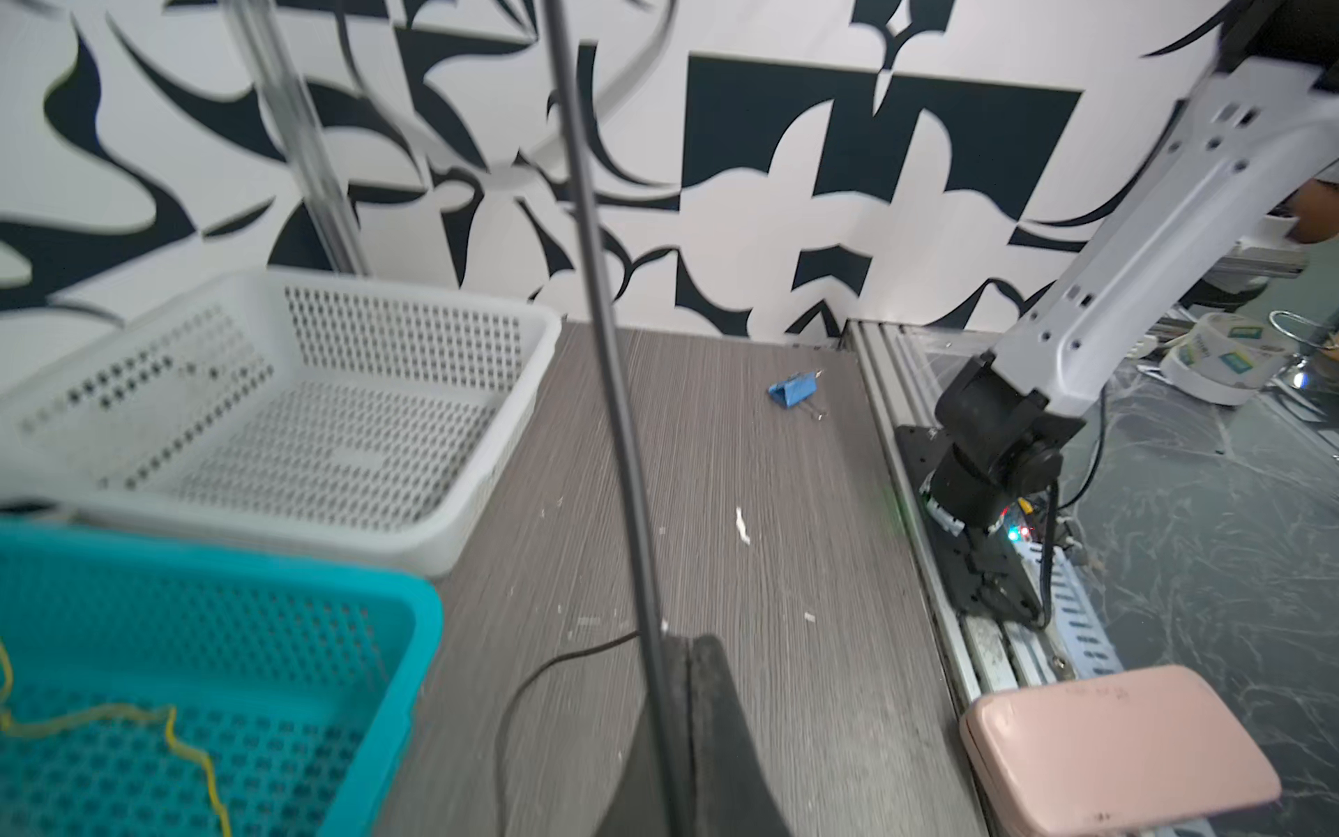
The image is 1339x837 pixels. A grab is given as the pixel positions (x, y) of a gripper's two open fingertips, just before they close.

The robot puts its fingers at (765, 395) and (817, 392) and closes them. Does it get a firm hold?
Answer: Yes

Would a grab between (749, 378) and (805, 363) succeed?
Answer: No

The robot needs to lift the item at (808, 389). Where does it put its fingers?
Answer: [[765, 398], [818, 388]]

